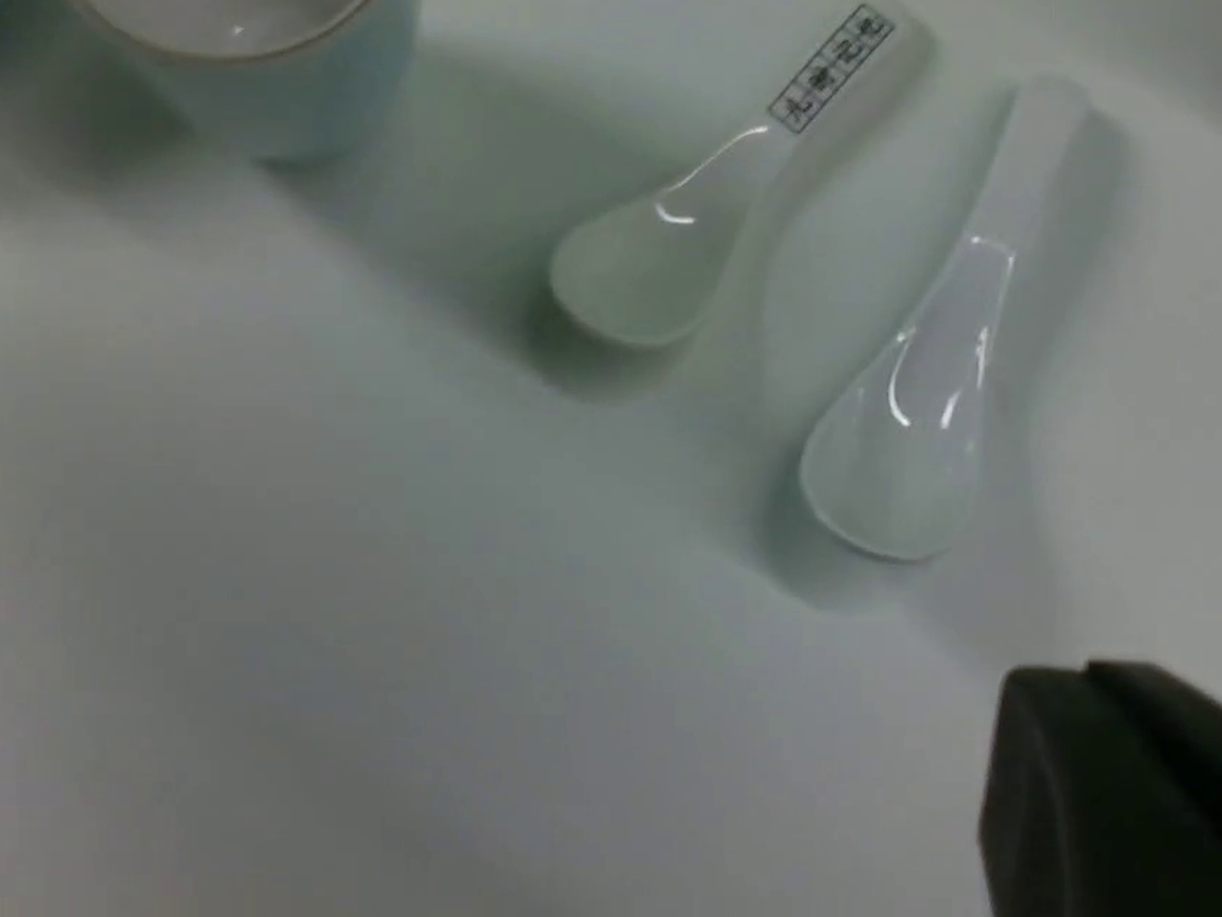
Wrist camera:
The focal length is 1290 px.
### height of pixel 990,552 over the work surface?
About 0.0cm

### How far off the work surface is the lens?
About 30.6cm

